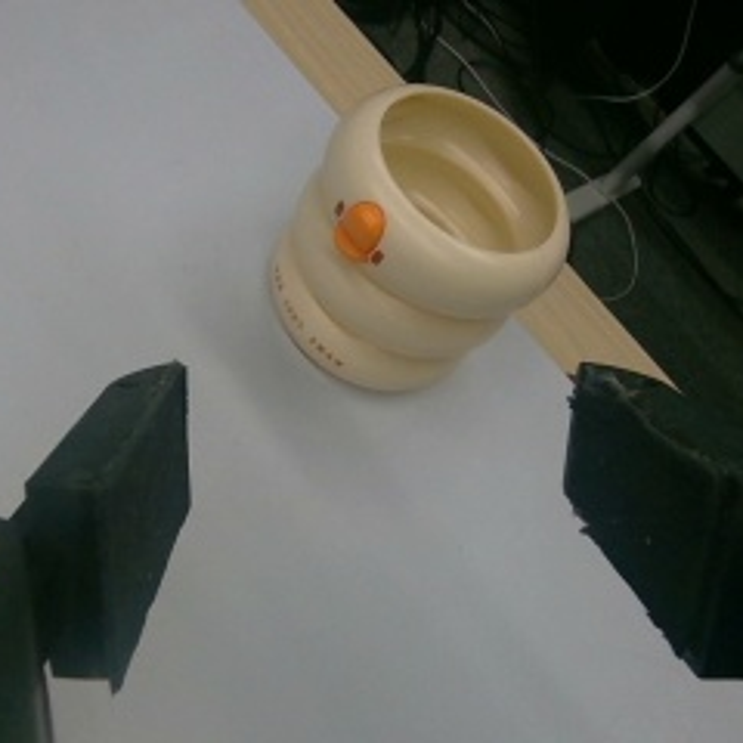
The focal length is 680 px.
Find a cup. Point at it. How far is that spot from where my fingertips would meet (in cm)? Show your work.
Where the fingertips would meet: at (370, 409), depth: about 11.2 cm
Cup: at (422, 233), depth: about 22.9 cm
Forward = object depth - fingertip depth = 22.9 - 11.2 = 11.7 cm
Right of the fingertips: about 2.7 cm
Down from the fingertips: about -5.3 cm
Distance = sqrt(forward^2 + right^2 + down^2) = sqrt(11.7^2 + 2.7^2 + (-5.3)^2) = 13.1 cm
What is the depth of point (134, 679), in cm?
22.4
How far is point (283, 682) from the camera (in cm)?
24.1
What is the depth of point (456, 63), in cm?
157.9
